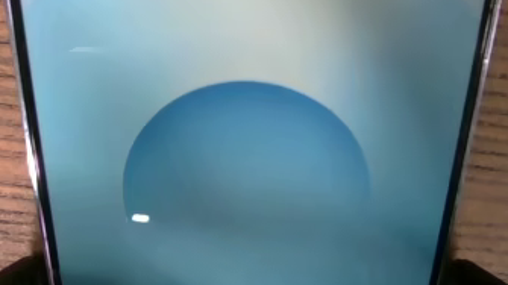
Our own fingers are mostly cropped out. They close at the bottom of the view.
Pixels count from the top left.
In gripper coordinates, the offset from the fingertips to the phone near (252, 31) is 0 inches right, 2 inches up and 0 inches forward.
